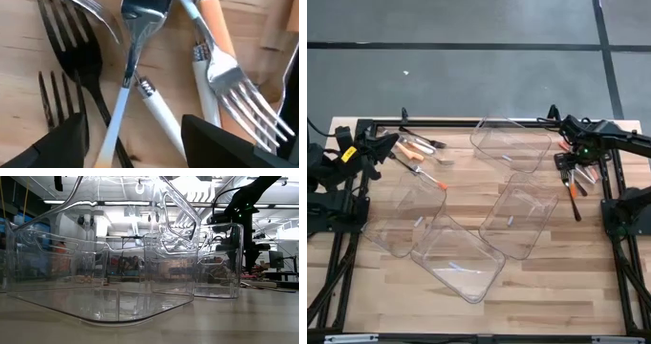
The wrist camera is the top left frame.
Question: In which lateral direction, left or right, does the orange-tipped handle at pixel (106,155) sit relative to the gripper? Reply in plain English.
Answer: Confirmed: left.

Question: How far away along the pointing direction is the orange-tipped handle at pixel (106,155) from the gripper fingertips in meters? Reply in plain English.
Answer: 0.036 meters ahead.

